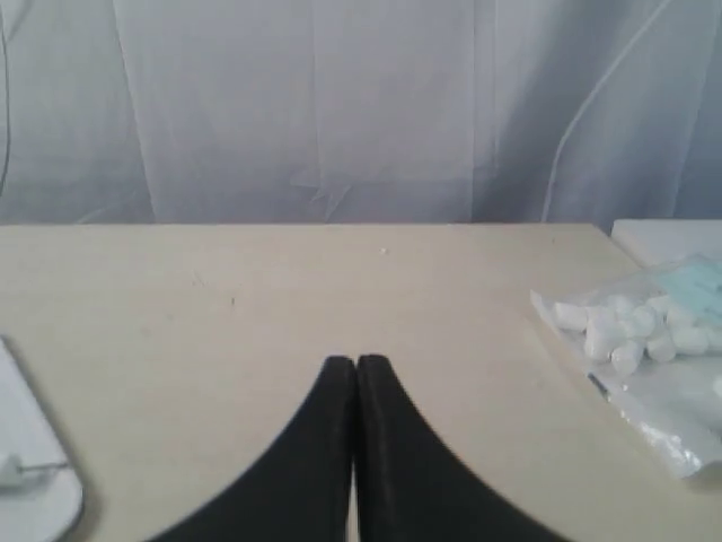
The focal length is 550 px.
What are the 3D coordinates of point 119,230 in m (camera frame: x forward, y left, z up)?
(0.667, 0.286, 0.020)

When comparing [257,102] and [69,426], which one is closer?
[69,426]

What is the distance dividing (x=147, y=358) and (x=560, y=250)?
45.3 centimetres

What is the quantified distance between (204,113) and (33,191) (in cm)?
28.7

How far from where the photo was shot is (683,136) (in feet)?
2.519

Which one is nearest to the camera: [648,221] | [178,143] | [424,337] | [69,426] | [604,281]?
[69,426]

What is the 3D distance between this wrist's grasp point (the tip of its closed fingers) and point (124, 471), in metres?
0.297

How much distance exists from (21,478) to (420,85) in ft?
1.956

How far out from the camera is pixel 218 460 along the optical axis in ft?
1.190

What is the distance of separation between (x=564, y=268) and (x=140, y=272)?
450 millimetres

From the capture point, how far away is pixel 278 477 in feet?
0.237

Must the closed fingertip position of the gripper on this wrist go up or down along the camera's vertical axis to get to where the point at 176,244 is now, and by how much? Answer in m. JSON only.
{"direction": "up", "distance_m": 0.035}

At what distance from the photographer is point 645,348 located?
46.2cm

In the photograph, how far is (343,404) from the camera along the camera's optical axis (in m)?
0.094

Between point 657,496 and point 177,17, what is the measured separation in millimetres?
689

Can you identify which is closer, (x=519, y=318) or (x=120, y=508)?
(x=120, y=508)

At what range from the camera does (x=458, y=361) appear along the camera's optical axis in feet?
1.497

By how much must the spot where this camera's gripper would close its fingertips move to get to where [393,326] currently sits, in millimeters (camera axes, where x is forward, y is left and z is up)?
(378, -31, -39)

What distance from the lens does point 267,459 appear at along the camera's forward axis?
3.05 inches

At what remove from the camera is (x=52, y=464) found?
346 mm

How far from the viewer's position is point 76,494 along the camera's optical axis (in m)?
0.327

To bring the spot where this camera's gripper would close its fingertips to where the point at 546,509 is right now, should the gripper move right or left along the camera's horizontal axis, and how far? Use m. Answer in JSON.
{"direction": "right", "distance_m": 0.112}

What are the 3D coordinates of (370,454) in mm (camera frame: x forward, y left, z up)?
(84, -2, -31)

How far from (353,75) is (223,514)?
27.79 inches

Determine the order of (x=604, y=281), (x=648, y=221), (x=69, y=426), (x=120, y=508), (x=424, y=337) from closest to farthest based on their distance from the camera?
(x=120, y=508), (x=69, y=426), (x=424, y=337), (x=604, y=281), (x=648, y=221)

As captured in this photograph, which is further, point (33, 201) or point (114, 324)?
point (33, 201)

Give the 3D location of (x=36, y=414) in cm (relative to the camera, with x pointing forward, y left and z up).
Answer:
(38.5, 22.1, -11.5)
